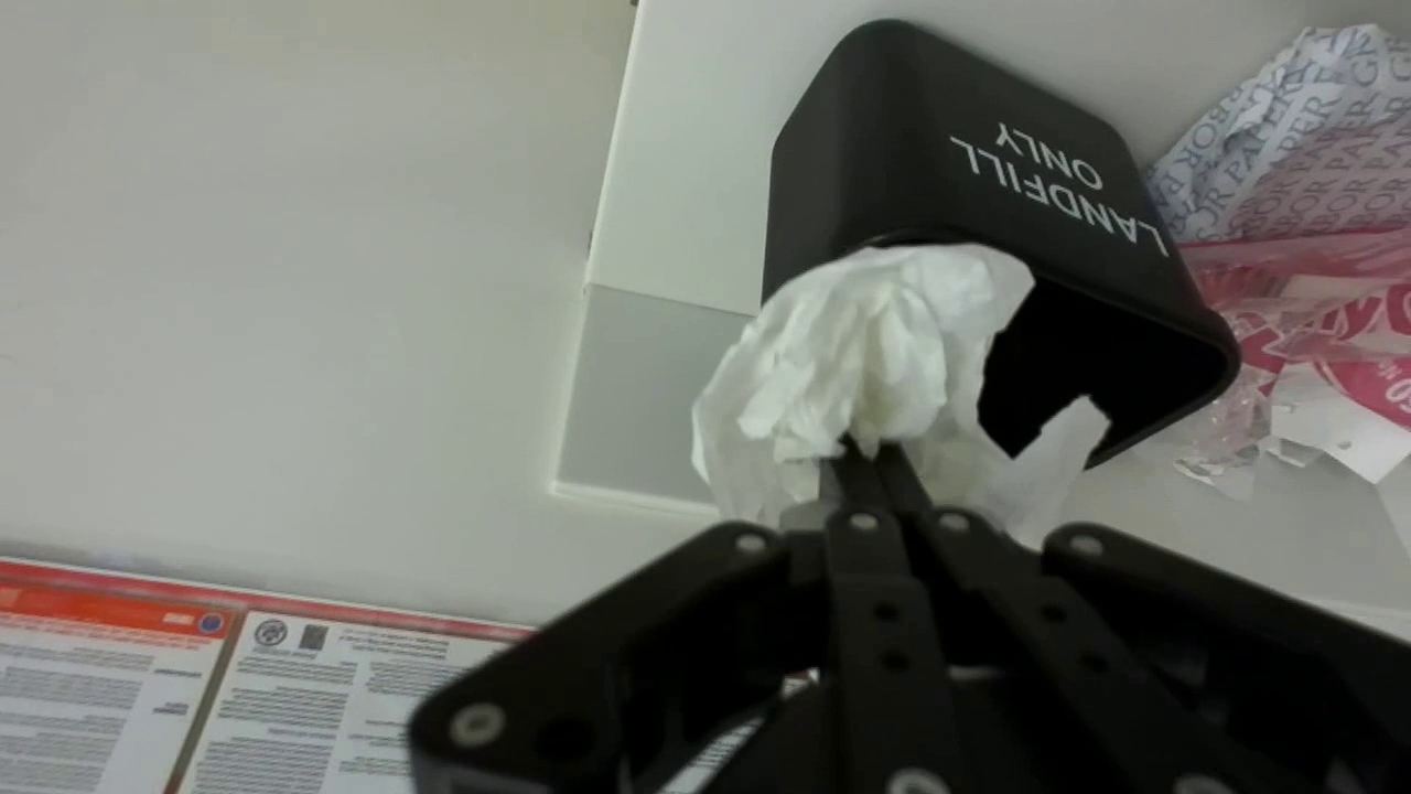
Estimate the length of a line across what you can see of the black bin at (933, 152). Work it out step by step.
Actual span ≈ 23.6 cm
Edge pixels: (790, 116), (1220, 391)
Span in pixels = √((1220 - 790)² + (391 - 116)²) = 510 px
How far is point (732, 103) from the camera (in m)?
0.420
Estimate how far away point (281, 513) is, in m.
0.412
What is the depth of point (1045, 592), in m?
0.102
